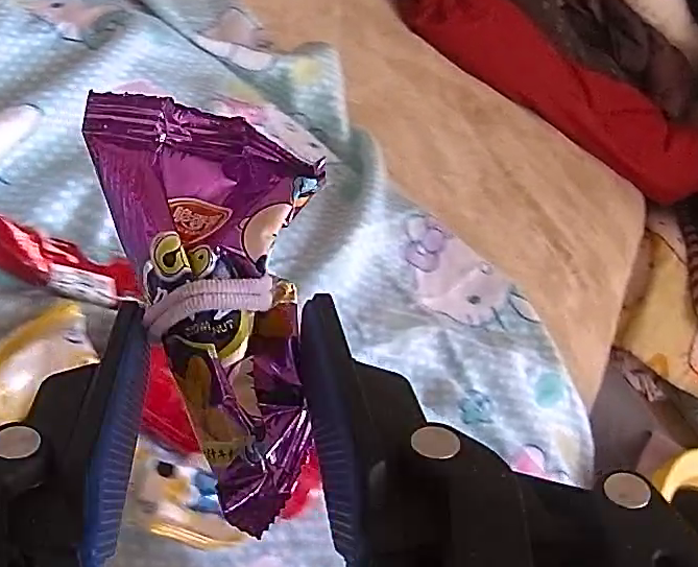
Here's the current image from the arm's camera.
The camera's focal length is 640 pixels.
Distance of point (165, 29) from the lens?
~0.359 metres
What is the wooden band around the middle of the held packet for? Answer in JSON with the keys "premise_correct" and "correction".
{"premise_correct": false, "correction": "The band around the packet isn't wooden; it looks like a soft, pale, ribbed elastic or fabric band. It is cinched around the middle of the packet."}
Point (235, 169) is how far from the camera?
~0.119 metres
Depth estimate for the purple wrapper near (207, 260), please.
~0.114 metres
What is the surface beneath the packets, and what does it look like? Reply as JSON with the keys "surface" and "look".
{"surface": "fabric, like a blanket or sheet", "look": "pale blue-green with cartoon characters printed on it"}
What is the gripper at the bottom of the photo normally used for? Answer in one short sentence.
It is used for grasping and holding objects.
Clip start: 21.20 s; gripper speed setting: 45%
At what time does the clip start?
21.20 s
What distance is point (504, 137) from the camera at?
~0.655 metres
